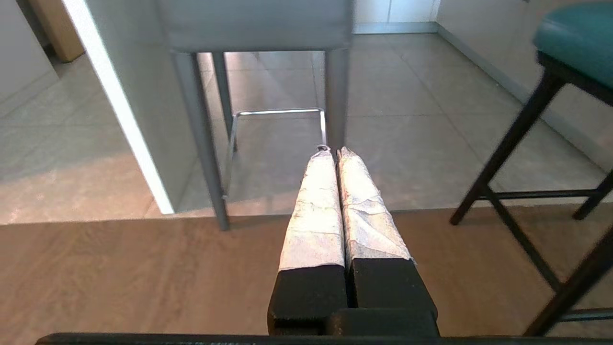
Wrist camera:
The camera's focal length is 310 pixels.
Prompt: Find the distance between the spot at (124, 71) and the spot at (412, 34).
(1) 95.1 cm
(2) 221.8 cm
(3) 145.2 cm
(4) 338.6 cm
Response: (2) 221.8 cm

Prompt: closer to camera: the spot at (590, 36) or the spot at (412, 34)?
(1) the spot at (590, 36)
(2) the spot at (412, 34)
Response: (1) the spot at (590, 36)

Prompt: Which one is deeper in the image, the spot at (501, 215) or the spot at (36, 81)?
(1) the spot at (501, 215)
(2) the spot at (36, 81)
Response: (2) the spot at (36, 81)

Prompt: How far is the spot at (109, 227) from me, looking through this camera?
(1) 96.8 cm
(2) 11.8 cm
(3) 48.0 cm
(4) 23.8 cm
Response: (1) 96.8 cm

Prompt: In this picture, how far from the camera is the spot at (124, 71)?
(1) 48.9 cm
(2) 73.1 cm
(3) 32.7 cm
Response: (2) 73.1 cm

